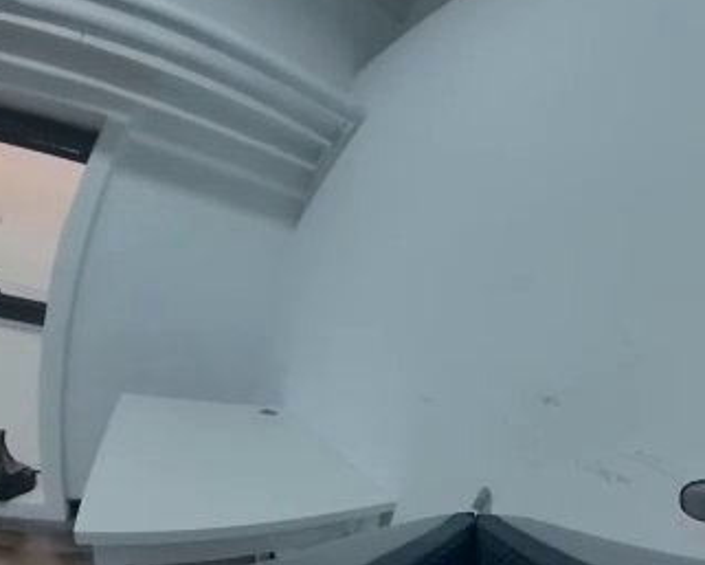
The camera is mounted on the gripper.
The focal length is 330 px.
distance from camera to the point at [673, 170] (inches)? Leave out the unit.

13.4

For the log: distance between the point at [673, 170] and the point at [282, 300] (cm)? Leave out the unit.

164.0

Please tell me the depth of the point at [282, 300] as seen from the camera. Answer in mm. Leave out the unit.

1746

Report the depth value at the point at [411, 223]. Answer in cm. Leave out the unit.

90.2

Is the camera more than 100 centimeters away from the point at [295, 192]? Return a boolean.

true

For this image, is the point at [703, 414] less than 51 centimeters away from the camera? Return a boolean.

true

